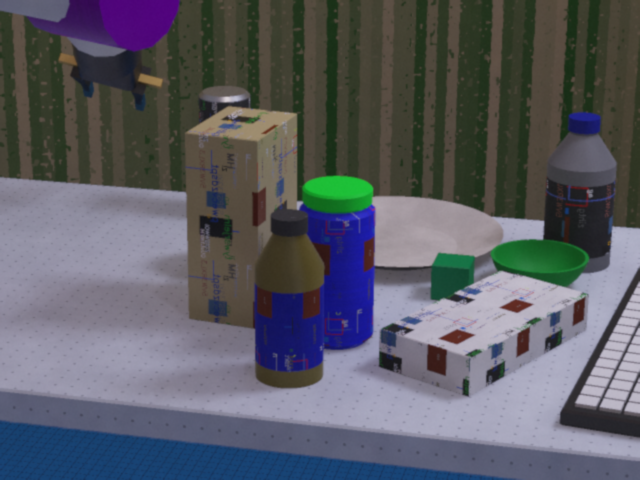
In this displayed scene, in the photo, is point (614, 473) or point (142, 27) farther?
point (142, 27)

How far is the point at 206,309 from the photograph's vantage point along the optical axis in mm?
1477

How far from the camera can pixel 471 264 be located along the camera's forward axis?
152.7 cm

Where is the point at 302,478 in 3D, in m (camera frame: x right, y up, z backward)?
(-0.033, -0.454, -3.172)

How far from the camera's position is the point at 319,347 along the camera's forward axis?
1353mm

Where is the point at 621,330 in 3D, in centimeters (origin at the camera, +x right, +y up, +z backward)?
(25.8, -7.7, -142.5)

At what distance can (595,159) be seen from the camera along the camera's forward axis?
157.1cm

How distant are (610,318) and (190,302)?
37.6 cm

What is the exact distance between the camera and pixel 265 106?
3.937 meters

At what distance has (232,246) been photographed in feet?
4.748

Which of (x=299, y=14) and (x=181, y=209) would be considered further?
(x=299, y=14)

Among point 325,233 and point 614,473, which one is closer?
point 614,473

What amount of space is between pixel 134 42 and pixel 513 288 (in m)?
0.403

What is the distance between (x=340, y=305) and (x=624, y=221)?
2918 millimetres

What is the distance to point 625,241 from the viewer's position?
1.688m

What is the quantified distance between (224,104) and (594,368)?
1.726ft

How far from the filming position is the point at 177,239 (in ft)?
5.528
